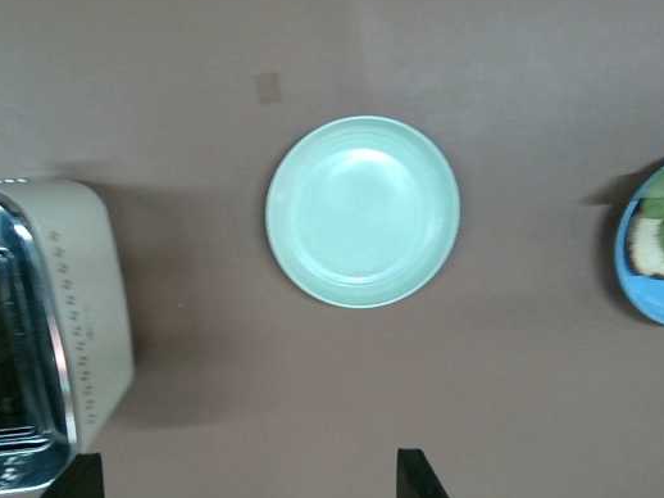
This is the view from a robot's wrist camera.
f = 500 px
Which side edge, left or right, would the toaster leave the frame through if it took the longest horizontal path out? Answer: right
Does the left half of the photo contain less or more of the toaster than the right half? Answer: more
